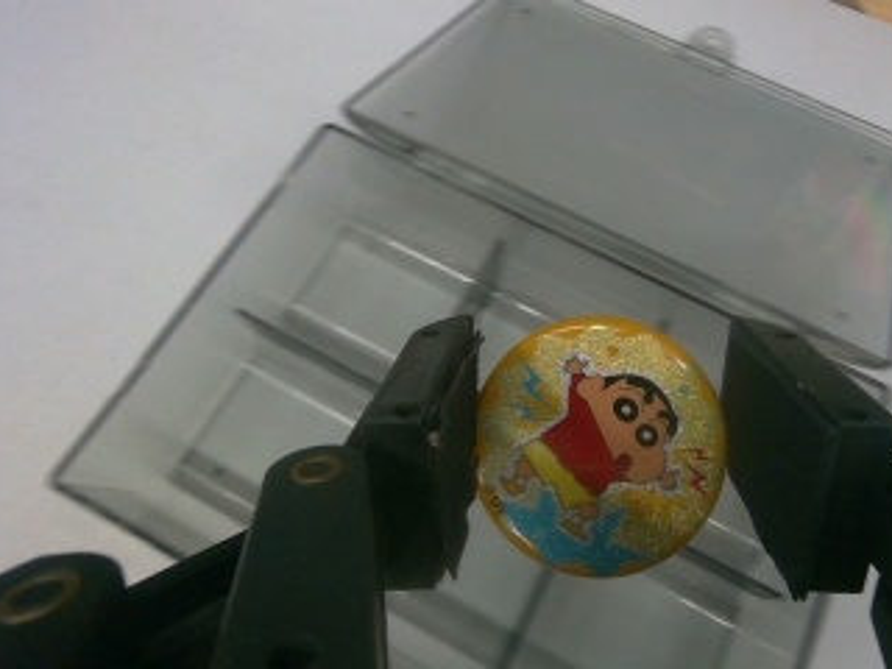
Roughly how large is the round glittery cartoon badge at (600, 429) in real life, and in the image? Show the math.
True span ~ 3.6 cm
Opposite edges: (600, 319), (600, 575)
Span in pixels = 575 - 319 = 256 px
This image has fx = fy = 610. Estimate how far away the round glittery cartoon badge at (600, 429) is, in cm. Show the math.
Depth = focal length * true span / span in pixels = 610 * 3.6 / 256 = 8.6 cm
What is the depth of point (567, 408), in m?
0.086
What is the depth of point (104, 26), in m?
0.247
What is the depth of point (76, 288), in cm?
21.0
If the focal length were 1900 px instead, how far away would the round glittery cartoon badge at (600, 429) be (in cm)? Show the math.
Depth = focal length * true span / span in pixels = 1900 * 3.6 / 256 = 26.7 cm
